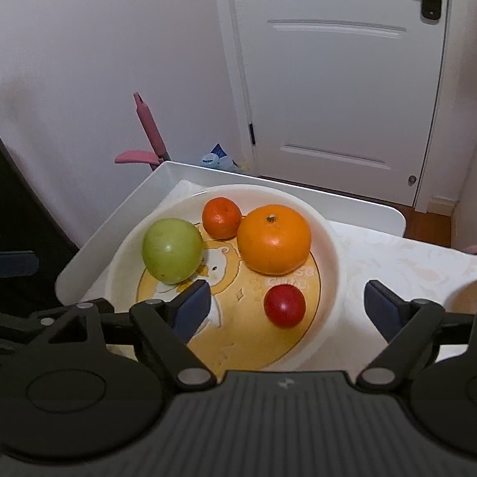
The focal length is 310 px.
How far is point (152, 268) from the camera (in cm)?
23.5
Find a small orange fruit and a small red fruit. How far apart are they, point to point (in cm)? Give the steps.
Small orange fruit: pixel (272, 236), depth ≈ 23.7 cm
Small red fruit: pixel (284, 302), depth ≈ 21.8 cm
Offset in the image plane ≈ 4.7 cm
Depth offset = 23.7 − 21.8 = 1.9 cm
Distance = √(offset in the image plane² + depth offset²) = √(4.7² + 1.9²) = 5.1 cm
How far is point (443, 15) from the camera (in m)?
0.735
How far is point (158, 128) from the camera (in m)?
0.912
